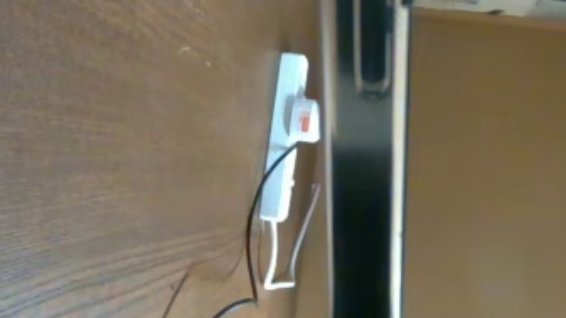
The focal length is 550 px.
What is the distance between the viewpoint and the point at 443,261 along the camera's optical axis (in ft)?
3.257

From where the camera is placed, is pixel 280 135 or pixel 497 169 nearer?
pixel 280 135

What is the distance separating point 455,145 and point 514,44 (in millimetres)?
227

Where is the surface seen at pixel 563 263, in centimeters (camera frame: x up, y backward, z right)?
(-19.6, -95.0, 52.1)

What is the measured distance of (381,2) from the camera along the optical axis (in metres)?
0.055

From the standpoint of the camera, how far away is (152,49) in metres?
0.352

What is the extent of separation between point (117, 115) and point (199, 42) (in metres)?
0.123

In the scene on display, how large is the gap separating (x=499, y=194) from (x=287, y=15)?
21.71 inches

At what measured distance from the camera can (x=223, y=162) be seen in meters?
0.514

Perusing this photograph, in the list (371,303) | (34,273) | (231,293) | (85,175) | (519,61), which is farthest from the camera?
(519,61)

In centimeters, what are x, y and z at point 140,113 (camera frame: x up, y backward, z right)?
(2.7, -34.8, -8.4)

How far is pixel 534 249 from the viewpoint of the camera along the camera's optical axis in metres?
0.961

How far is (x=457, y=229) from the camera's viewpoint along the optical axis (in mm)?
990

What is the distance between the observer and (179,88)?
0.398 metres

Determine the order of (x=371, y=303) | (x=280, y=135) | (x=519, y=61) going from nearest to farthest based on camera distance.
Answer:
(x=371, y=303)
(x=280, y=135)
(x=519, y=61)

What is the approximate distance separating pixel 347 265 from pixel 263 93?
0.565 metres

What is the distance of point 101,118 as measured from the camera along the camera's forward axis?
1.009 feet

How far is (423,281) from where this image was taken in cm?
99.9

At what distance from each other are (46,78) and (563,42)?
97.5 centimetres

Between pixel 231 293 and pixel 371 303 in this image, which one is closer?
pixel 371 303

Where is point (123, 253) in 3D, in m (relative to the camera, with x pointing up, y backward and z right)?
(-0.057, -0.350, -0.094)

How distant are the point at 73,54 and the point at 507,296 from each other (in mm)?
915

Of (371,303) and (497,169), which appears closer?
(371,303)
